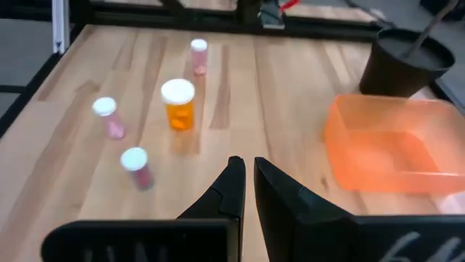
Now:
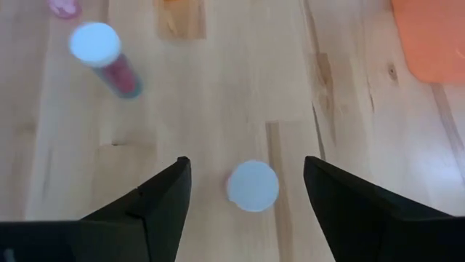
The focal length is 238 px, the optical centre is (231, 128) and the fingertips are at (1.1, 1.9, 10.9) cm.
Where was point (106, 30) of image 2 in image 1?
[142, 153]
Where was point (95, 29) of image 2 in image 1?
[135, 151]
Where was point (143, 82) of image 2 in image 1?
[155, 181]
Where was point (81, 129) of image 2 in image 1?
[109, 208]
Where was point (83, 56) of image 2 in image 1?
[127, 165]
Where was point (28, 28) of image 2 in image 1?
[92, 145]
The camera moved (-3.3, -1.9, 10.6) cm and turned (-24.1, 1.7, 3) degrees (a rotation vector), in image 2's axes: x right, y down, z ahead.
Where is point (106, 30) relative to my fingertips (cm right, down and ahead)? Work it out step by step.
In image 1: (142, 153)
Lens distortion: small
Corrected for the turn = (142, 153) rotated by (24.1, -1.7, -3) degrees = (129, 55)
Shift in y = 55 - 30 = 25 px
Pixels from centre = 55 - 128 = -73 px
Depth = (focal length * move down - pixels from centre * move ahead) / shift = (238 * (-1.9) - (-73) * 10.6) / 25 = (-452.2 - (-773.8)) / 25 = 321.6 / 25 = 12.9 cm
Right of the camera = (x - centre x) * depth / focal length = (106 - 231) * 12.9 / 238 = -6.8 cm
Down from the camera = (y - centre y) * depth / focal length = (30 - 128) * 12.9 / 238 = -5.3 cm
Offset = (right, down, depth) - fingertips = (-6.8, -5.3, 12.9) - (1.1, 1.9, 10.9) = (-7.9, -7.2, 2.0) cm
Between the fingers? no
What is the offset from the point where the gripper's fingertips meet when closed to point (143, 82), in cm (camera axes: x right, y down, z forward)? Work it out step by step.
In image 1: (155, 181)
Lens distortion: small
Corrected for the turn = (155, 181) rotated by (24.1, -1.7, -3) degrees = (148, 84)
Shift in x = 148 - 143 = 5 px, too small to triangulate
Estimated depth: about 19.4 cm
Right of the camera = (x - centre x) * depth / focal length = (143 - 231) * 19.4 / 238 = -7.2 cm
Down from the camera = (y - centre y) * depth / focal length = (82 - 128) * 19.4 / 238 = -3.7 cm
Offset = (right, down, depth) - fingertips = (-7.2, -3.7, 19.4) - (1.1, 1.9, 10.9) = (-8.3, -5.6, 8.5) cm
Between the fingers? no
